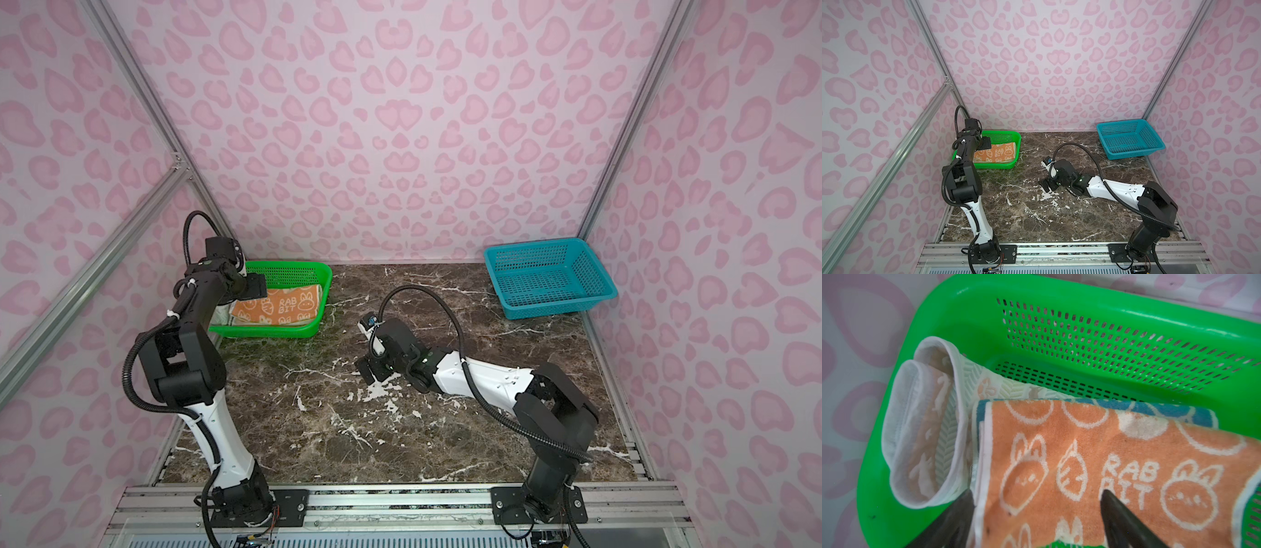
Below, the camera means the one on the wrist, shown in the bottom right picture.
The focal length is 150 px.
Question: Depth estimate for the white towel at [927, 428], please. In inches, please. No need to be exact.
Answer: 5

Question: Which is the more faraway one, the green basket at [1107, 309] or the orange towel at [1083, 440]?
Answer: orange towel

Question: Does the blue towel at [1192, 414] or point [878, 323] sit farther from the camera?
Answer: blue towel at [1192, 414]

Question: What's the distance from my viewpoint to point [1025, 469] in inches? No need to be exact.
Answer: 6

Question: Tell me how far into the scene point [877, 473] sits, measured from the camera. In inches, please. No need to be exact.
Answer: 6

